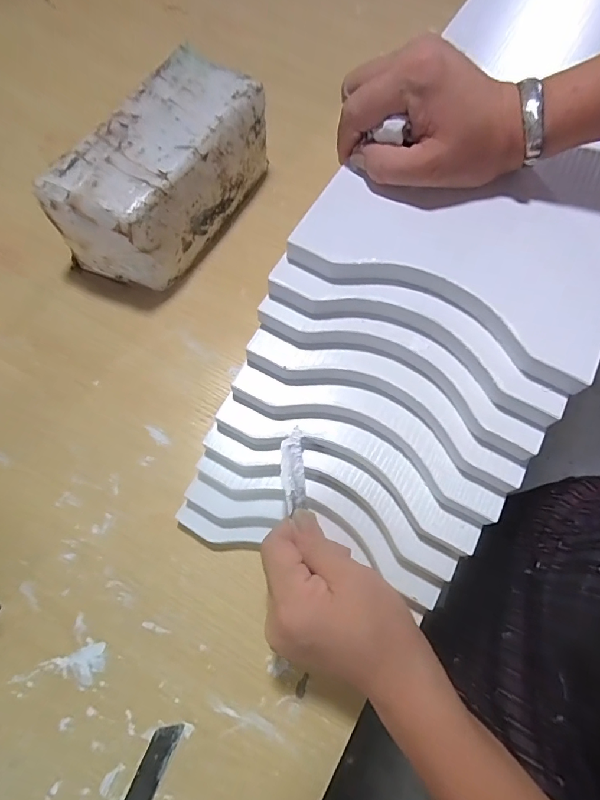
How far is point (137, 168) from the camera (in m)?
0.363
